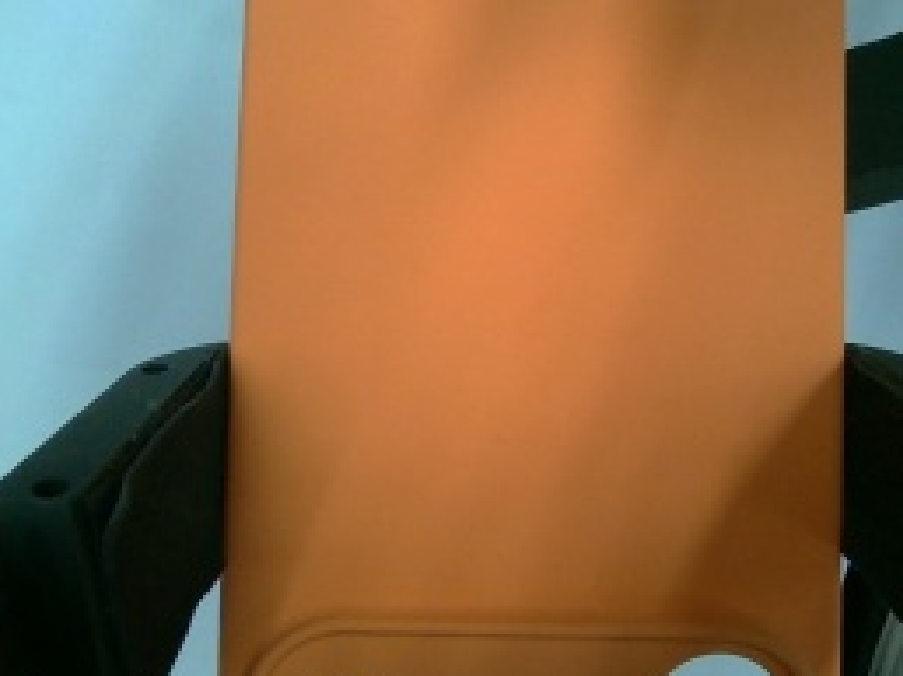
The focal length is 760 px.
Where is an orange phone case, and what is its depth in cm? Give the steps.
Pixel: (537, 323)
Opposite edges: (236, 388), (838, 388)
Size in pixels = 838 − 236 = 602 px
Actual size ≈ 6.6 cm
Depth = focal length × actual size ÷ size in pixels = 760 × 6.6 ÷ 602 = 8.3 cm
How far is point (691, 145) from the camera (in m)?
0.083
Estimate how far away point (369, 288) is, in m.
0.083
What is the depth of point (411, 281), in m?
0.082
